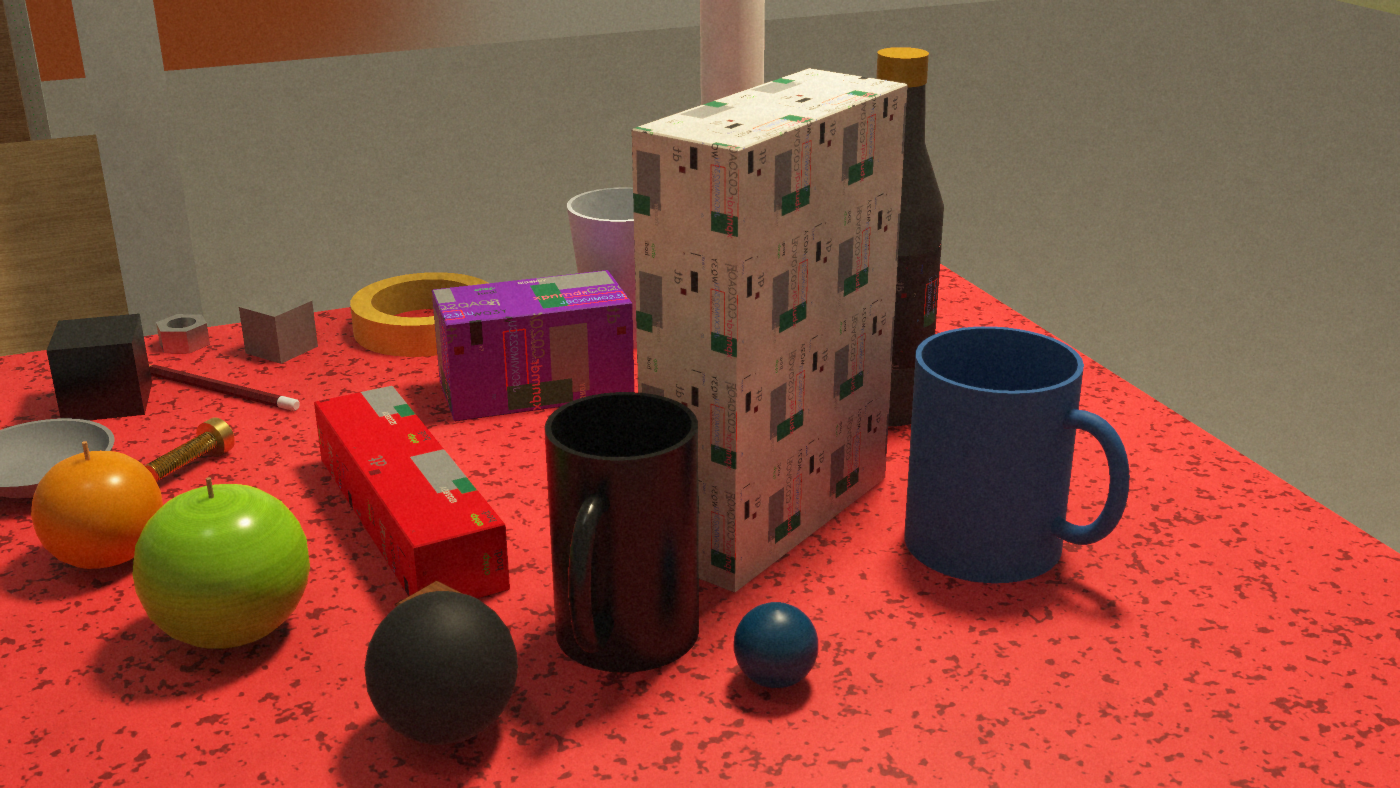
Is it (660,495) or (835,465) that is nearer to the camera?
(660,495)

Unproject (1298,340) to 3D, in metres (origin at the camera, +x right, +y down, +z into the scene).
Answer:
(1.169, -0.105, 2.882)

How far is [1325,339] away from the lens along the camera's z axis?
9.469ft

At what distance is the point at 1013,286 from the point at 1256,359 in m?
0.548

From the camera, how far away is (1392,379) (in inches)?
106.94

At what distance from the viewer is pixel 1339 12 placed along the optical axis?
5851mm

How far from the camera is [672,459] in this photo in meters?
0.666

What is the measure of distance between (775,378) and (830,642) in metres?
0.134

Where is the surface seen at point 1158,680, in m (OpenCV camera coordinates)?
(0.217, 0.135, 0.697)

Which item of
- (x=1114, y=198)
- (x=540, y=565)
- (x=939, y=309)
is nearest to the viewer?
(x=540, y=565)

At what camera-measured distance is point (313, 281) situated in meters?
3.196

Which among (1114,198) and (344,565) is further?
(1114,198)

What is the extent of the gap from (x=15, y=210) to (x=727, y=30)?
1.953 metres

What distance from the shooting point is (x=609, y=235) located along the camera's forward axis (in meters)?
1.007

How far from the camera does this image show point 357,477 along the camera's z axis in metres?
0.816

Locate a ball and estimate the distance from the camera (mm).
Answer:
(776,645), 670 mm

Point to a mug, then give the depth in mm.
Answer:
[1000,455], 742 mm

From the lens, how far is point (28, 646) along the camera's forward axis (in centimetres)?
72.6

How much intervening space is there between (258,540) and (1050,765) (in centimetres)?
37.5
